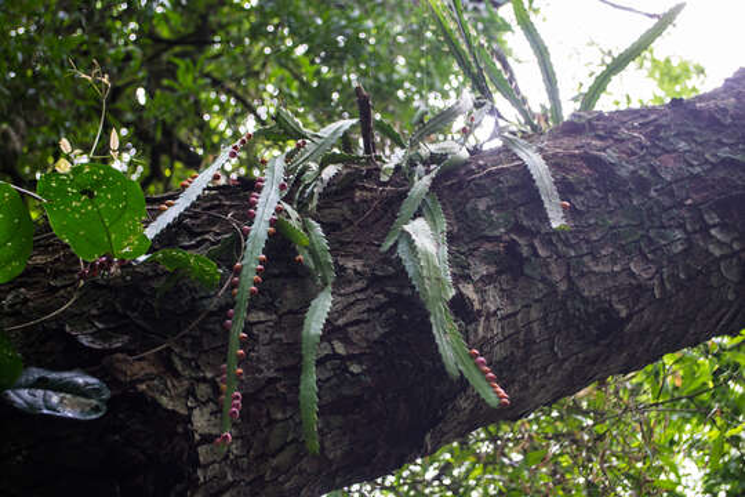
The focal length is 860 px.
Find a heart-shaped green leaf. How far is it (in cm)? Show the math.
Pixel: (95, 211)
Endpoints: (43, 176), (148, 246)
Size in the image = √((148 − 43)² + (246 − 176)²) = 126 px
True size ≈ 12.0 cm
Depth = focal length × true size / size in the image = 860 × 12.0 / 126 = 81.9 cm
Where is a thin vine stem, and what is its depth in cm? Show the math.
Pixel: (211, 304)
Endpoints: (138, 359), (237, 225)
Size in the image = √((237 − 138)² + (359 − 225)²) = 167 px
True size ≈ 16.1 cm
Depth = focal length × true size / size in the image = 860 × 16.1 / 167 = 82.9 cm
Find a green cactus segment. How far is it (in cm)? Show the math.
Pixel: (251, 272)
Endpoints: (221, 432), (276, 156)
Size in the image = √((276 − 221)² + (432 − 156)²) = 281 px
True size ≈ 30.6 cm
Depth = focal length × true size / size in the image = 860 × 30.6 / 281 = 93.7 cm
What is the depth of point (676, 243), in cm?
116.6
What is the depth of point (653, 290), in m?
1.13
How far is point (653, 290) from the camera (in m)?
1.13
